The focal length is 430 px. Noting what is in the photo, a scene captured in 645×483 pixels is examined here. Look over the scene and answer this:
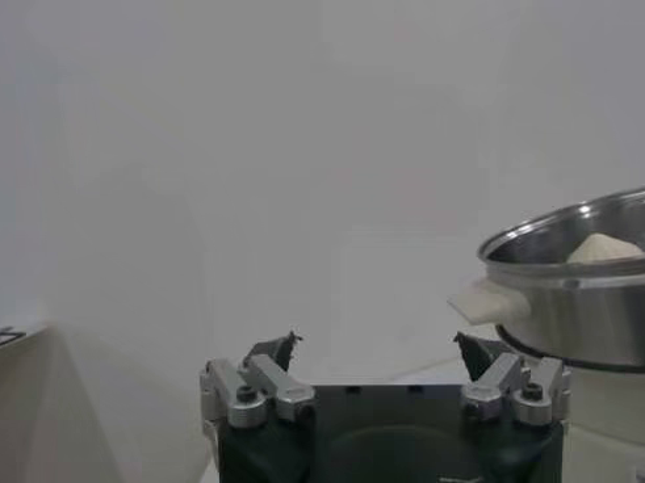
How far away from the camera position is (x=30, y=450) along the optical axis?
777mm

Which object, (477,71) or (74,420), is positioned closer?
(477,71)

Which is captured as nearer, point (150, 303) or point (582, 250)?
point (582, 250)

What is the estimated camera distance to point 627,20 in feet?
2.187

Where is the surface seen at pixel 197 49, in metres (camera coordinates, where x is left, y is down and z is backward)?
(0.195, -0.303, -0.700)

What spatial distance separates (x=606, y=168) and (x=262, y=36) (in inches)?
23.46

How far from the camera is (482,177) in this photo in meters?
0.691

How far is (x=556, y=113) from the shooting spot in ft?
2.228

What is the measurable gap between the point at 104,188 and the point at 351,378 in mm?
511

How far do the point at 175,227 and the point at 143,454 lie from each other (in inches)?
15.73

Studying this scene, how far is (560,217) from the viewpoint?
464mm

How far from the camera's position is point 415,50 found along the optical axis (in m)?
0.683

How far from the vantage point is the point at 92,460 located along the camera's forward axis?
0.770 meters

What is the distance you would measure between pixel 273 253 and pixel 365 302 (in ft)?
0.562

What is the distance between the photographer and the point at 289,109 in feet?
2.293

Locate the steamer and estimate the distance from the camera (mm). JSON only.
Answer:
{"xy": [641, 297], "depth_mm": 237}

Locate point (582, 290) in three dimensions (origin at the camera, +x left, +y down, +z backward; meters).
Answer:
(-0.165, 0.031, -0.263)

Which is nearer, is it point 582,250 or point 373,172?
point 582,250
